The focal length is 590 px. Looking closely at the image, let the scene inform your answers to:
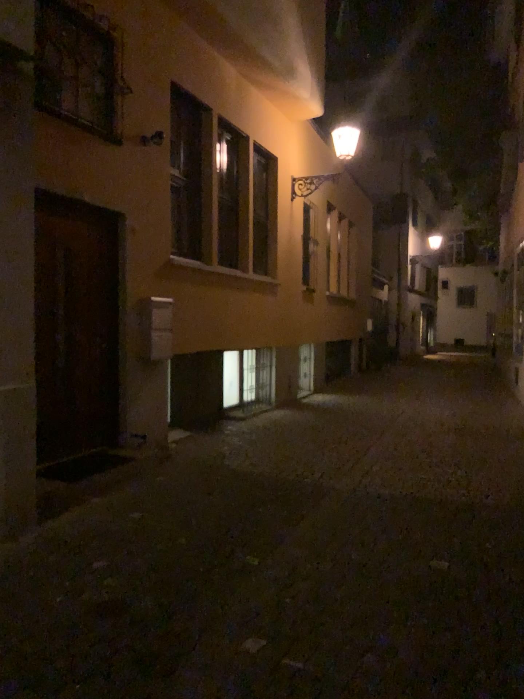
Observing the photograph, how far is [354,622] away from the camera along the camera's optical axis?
2947 millimetres

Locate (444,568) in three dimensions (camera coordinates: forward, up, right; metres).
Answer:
(3.57, -1.38, 1.12)

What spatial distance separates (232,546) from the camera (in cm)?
389

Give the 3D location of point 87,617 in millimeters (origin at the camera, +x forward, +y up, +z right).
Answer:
(2928, -1376, -868)

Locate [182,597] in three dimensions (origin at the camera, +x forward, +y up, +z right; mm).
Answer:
(3182, -1391, -424)

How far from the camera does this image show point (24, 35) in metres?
3.86

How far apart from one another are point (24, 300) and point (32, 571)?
67.0 inches

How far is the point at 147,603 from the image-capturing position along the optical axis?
309 centimetres

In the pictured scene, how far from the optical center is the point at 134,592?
10.5 feet

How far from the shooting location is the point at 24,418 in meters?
3.89

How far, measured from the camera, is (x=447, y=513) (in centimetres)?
455

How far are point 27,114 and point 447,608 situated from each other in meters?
3.82

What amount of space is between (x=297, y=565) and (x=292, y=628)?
73 cm

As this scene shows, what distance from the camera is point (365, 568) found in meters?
3.58

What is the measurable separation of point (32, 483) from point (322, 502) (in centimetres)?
225

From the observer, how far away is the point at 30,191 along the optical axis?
3910 mm
